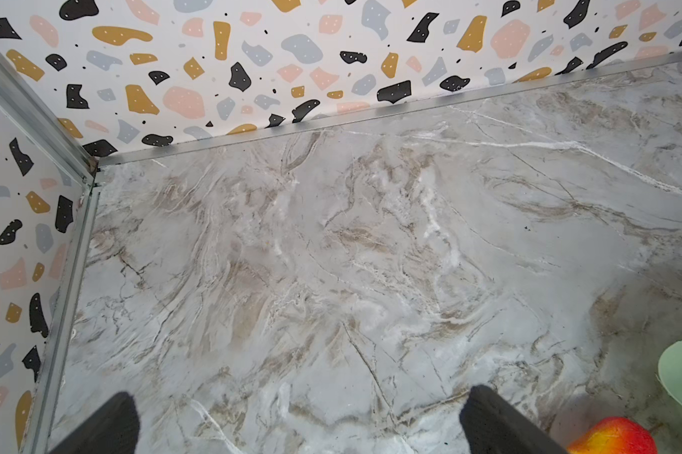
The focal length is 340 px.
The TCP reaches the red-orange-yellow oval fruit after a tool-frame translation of 26 centimeters right, 19 centimeters down and 10 centimeters forward.
